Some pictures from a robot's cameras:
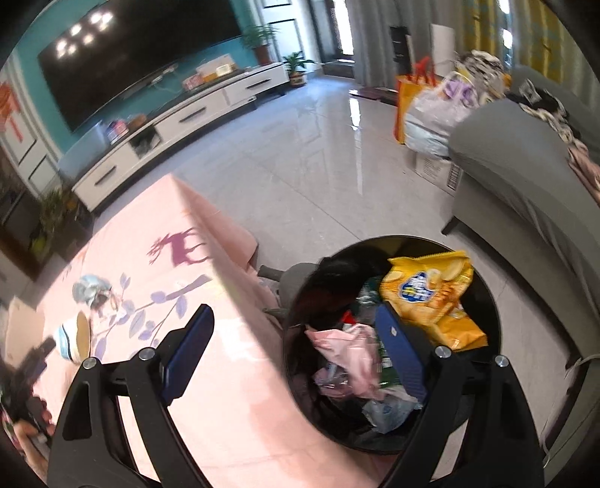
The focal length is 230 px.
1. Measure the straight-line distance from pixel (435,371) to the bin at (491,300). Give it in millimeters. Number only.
190
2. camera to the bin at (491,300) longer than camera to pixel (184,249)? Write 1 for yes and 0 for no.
0
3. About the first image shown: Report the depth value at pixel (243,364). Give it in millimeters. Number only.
202
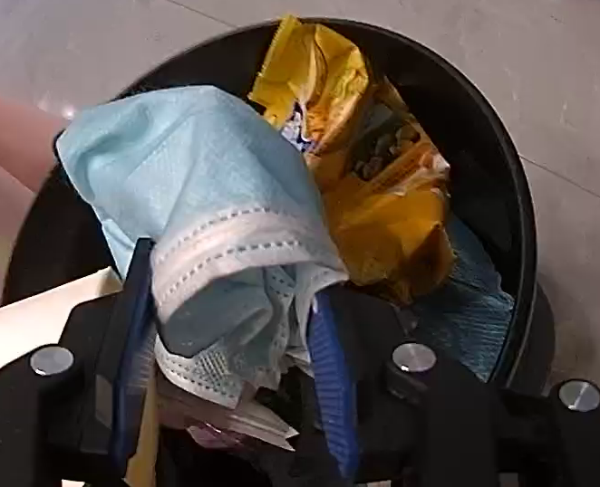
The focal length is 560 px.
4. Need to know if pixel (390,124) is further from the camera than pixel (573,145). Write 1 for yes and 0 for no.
0
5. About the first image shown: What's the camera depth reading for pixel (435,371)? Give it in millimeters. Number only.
61
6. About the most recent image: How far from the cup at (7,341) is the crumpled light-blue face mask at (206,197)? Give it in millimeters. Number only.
83
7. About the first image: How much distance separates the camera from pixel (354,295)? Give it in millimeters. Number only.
294
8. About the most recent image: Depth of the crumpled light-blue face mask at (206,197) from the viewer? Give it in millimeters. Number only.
104
